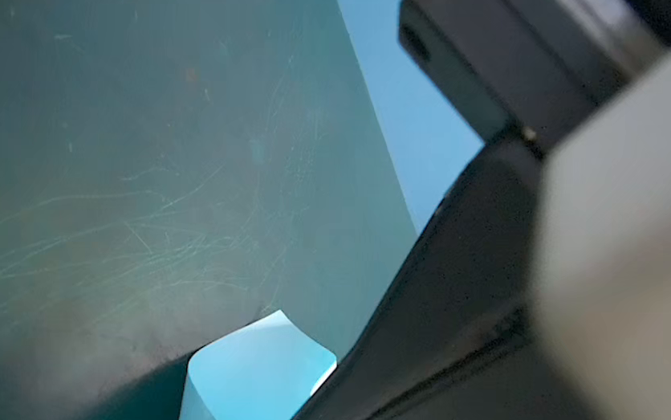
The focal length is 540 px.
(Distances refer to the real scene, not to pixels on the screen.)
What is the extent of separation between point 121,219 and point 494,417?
11.1 cm

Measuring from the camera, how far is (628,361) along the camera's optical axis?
0.052 meters

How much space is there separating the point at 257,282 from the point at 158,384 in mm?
78

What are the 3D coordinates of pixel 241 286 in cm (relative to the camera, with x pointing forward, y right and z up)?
(21.0, -3.8, -2.9)

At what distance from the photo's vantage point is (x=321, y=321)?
0.277 m

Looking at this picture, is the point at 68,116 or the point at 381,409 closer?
the point at 381,409

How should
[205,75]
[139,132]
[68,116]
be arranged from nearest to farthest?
[68,116] → [139,132] → [205,75]

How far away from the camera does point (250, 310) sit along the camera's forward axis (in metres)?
0.210

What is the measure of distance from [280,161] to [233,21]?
0.067 m

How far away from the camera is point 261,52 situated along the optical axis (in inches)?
11.41

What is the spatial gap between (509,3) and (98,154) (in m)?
0.114

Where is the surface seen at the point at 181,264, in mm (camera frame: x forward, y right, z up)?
(176, -53, -18)

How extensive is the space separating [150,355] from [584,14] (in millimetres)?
126

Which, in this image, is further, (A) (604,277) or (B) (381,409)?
(B) (381,409)

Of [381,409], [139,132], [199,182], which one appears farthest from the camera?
[199,182]

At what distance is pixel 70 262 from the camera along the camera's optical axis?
12.9 cm

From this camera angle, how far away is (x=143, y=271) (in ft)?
0.510

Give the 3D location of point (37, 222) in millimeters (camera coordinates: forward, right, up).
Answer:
(123, -73, -3)

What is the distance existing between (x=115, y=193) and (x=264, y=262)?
0.302 ft

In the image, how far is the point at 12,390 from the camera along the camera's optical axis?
0.104 metres

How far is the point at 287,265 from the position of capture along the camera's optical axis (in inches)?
10.09

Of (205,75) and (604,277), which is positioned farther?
(205,75)

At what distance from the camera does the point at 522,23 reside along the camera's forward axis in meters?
0.084
